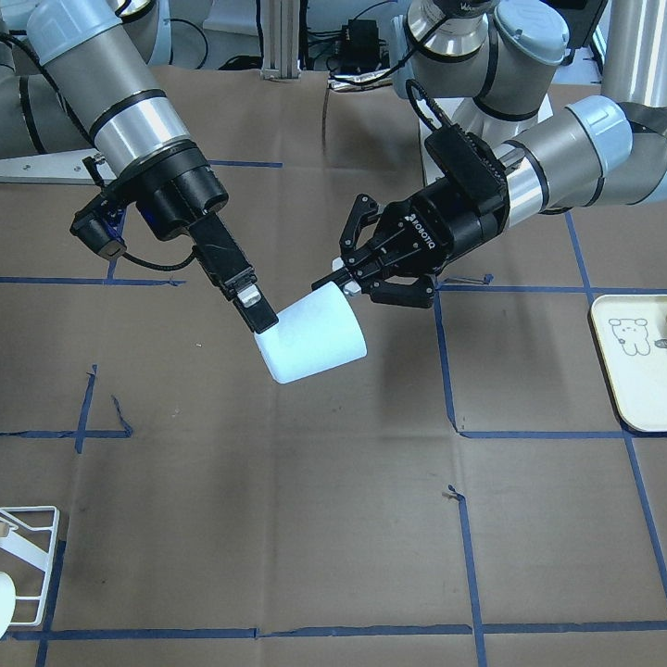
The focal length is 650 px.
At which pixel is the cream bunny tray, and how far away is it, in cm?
(658, 375), 91.9 cm
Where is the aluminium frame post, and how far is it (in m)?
(281, 17), 1.091 m
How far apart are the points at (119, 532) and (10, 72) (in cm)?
52.1
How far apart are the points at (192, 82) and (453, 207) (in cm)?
77.6
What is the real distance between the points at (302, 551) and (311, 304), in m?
0.353
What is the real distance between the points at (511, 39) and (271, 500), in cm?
72.5
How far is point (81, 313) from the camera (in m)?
0.935
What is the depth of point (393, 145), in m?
1.113
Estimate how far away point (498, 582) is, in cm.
77.1
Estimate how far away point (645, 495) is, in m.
0.834
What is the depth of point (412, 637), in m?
0.740
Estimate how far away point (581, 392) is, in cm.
90.4
